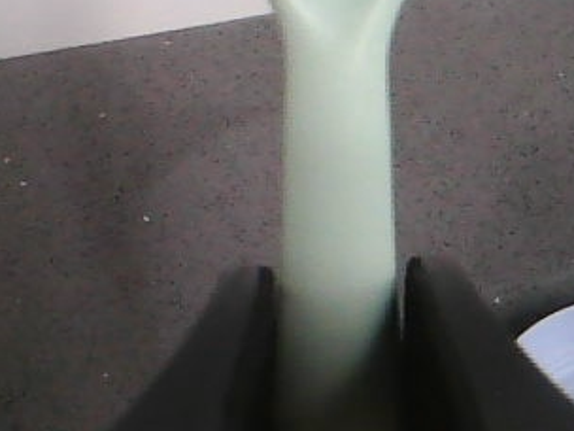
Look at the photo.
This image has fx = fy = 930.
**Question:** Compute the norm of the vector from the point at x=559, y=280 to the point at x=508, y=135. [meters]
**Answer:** Somewhere around 0.112 meters.

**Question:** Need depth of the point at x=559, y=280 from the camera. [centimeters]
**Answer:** I'd say 55.3 centimeters.

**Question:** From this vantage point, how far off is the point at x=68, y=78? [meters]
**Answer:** About 0.615 meters.

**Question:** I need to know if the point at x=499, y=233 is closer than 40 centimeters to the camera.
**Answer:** No.

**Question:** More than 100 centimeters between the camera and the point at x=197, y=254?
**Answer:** No.

